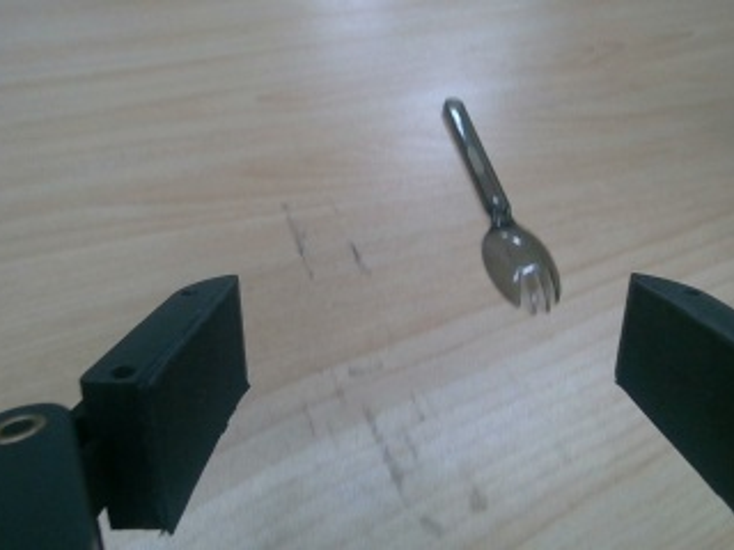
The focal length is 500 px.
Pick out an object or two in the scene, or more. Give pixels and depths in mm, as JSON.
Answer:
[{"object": "small metal spork", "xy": [503, 218], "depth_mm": 224}]

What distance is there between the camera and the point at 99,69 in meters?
0.27

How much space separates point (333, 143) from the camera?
249mm

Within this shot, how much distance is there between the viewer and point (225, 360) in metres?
0.09

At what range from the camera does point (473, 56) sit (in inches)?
12.31

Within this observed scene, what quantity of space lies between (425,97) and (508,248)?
0.12 m

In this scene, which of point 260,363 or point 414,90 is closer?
point 260,363

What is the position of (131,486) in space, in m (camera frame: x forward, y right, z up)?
(0.069, -0.032, -0.029)

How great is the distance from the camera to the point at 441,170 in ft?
0.80

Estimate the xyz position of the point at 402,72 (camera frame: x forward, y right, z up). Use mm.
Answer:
(294, 21, 120)

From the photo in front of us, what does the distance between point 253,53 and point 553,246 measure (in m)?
0.20

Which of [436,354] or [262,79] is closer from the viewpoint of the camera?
[436,354]

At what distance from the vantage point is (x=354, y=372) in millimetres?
177

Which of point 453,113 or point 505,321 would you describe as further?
point 453,113

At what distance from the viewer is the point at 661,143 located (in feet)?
0.90

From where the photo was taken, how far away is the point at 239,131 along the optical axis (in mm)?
249

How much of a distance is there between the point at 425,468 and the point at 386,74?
0.733ft

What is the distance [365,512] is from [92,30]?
305 mm
